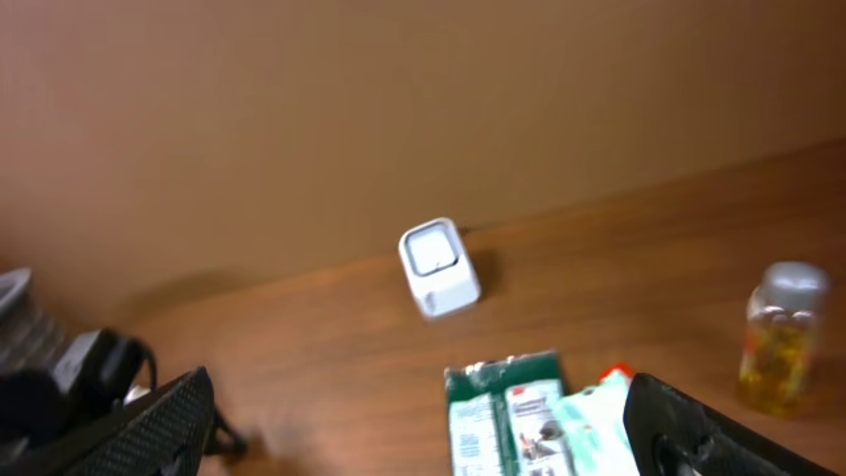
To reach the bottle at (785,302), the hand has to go right.
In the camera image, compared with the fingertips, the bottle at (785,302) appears higher.
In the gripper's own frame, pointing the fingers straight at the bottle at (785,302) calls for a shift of 10.9 inches right and 4.2 inches down.
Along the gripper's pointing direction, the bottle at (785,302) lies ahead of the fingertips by 8.0 inches.
